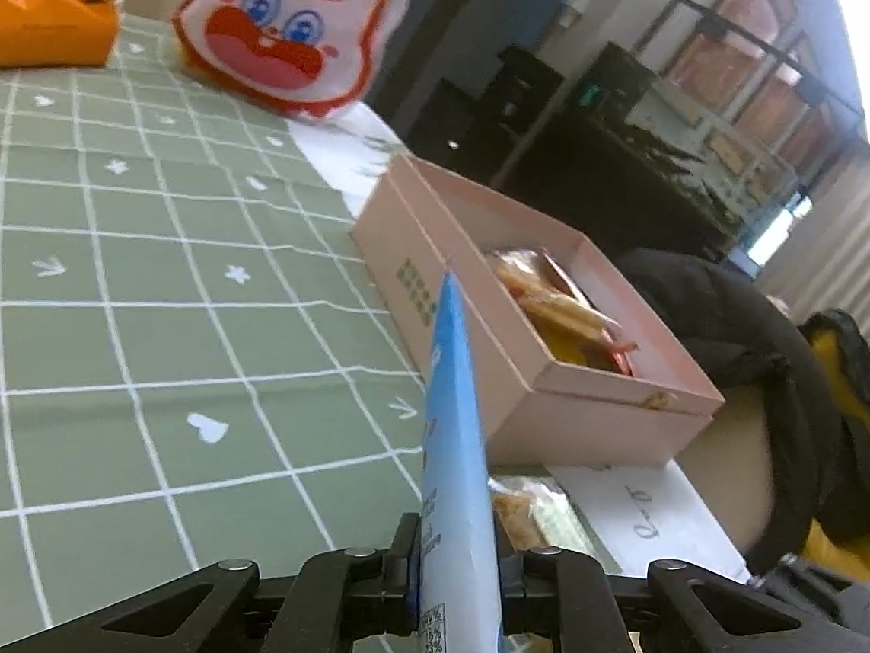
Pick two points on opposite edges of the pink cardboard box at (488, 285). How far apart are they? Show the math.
Physical size ≈ 24.9 cm
Edge pixels: (390, 167), (636, 464)
Apparent size = √((636 - 390)² + (464 - 167)²) = 386 px
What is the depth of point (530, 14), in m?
2.308
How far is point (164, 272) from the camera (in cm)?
24.1
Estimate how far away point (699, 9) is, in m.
1.866
